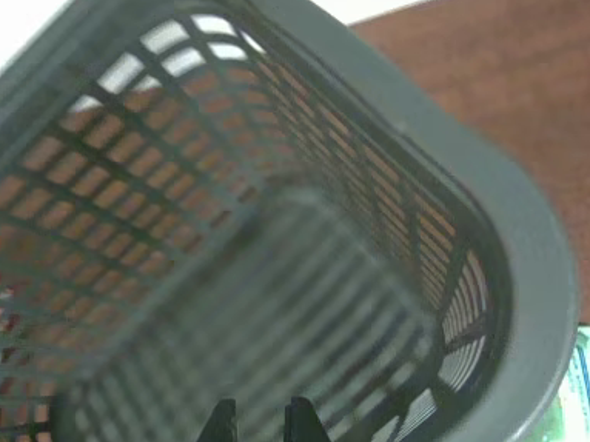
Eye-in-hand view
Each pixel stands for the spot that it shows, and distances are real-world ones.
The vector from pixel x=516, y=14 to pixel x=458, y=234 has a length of 381 mm.
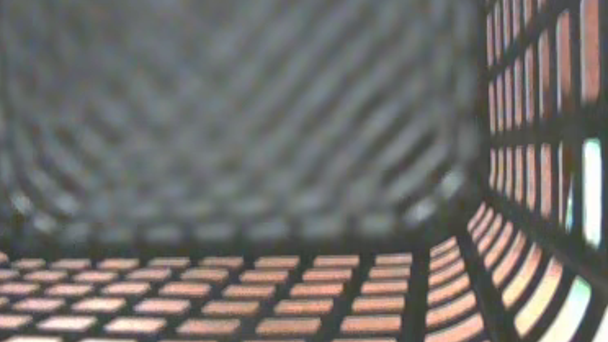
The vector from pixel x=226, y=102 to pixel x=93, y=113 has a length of 99 mm.
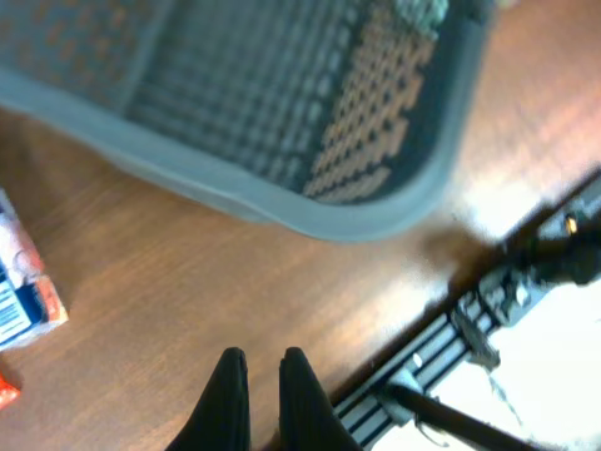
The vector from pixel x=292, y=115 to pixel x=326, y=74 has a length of 71 mm.
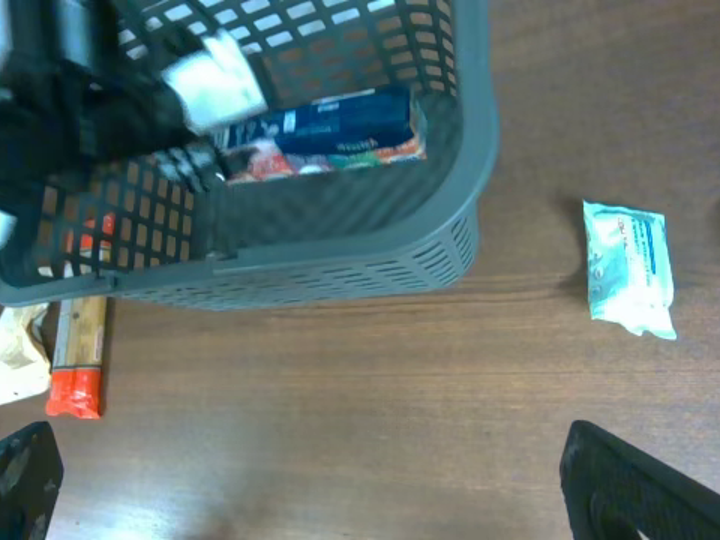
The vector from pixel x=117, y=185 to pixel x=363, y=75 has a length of 301 mm.
